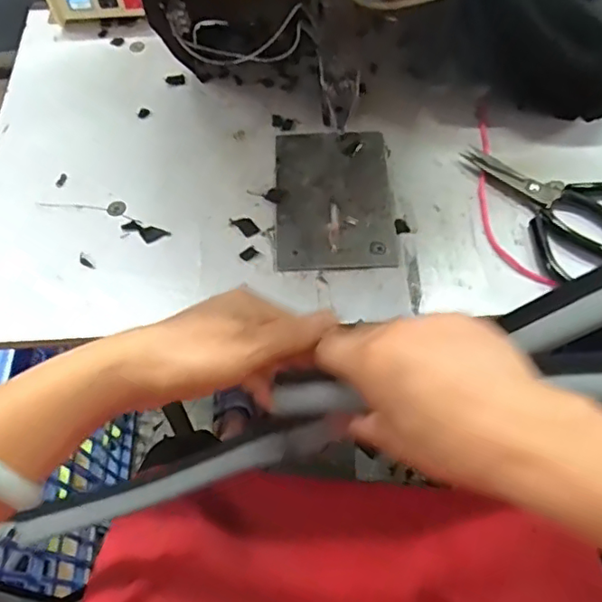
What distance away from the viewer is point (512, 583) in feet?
1.547

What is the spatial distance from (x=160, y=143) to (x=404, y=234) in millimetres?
231

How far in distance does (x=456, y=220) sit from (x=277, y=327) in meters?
0.204

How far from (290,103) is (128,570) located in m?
0.432

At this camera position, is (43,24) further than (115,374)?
Yes

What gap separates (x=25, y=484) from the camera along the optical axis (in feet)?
0.890

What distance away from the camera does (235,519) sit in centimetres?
54.3

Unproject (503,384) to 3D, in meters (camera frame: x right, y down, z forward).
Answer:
(0.091, 0.038, 0.257)

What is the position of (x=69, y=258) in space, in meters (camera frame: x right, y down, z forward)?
(-0.180, -0.033, 0.440)

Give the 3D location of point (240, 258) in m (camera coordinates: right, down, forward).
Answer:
(-0.047, -0.033, 0.438)

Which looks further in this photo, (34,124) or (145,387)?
(34,124)

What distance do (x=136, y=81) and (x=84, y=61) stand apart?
2.65 inches

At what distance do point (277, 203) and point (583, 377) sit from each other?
0.266 m

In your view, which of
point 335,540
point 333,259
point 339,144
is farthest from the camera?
point 335,540

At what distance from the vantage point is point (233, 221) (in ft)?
1.488

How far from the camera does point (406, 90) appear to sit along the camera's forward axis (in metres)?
0.524

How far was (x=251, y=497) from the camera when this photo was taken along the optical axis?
0.558 m

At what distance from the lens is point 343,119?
323 millimetres

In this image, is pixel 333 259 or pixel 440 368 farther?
pixel 333 259

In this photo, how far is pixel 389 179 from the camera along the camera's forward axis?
471 mm

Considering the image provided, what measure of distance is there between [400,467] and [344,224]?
2.229 ft

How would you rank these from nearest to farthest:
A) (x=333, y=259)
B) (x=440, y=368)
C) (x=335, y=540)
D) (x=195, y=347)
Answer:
1. (x=440, y=368)
2. (x=195, y=347)
3. (x=333, y=259)
4. (x=335, y=540)

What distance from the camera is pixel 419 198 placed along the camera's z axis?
45.9 cm
